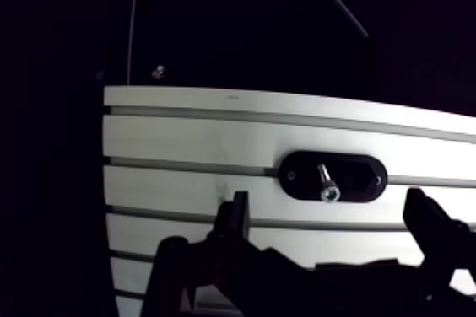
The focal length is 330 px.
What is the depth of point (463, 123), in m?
0.301
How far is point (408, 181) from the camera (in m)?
0.312
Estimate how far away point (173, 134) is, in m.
0.293
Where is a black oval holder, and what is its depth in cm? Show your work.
Position in the image: (357, 171)
Opposite edges: (277, 174), (386, 179)
Apparent size = sqrt((386 - 277)**2 + (179 - 174)**2) = 109 px
True size ~ 10.4 cm
Distance = focal length * true size / apparent size = 330 * 10.4 / 109 = 31.5 cm
